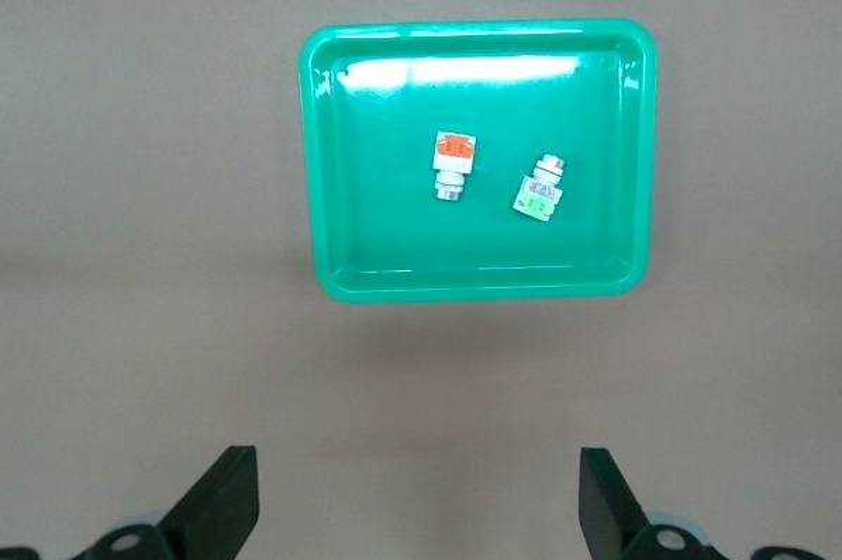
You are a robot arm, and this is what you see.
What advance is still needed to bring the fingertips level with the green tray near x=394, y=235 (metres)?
Roughly 0.405 m

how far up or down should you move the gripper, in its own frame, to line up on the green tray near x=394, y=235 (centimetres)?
Up by 4.6 cm

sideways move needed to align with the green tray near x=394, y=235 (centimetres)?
Left by 5.2 cm

